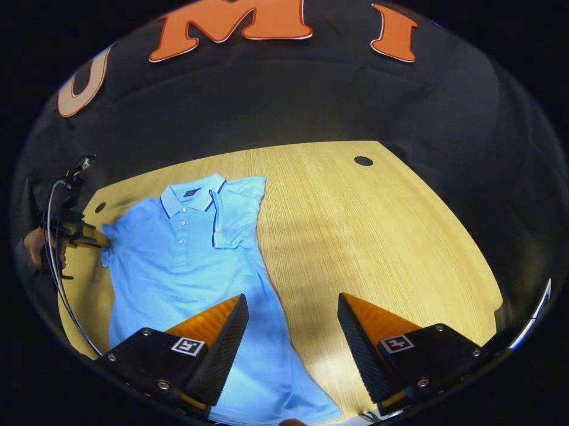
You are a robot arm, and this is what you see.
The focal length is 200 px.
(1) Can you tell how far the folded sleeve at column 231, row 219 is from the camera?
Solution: Close to 0.317 m.
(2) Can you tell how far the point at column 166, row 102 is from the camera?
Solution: Close to 0.310 m.
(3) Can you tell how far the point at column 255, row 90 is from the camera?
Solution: Close to 0.350 m.
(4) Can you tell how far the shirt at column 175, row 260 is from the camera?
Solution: Close to 0.267 m.
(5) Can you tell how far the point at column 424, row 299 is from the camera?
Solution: Close to 0.199 m.
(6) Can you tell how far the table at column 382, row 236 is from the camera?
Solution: Close to 0.289 m.
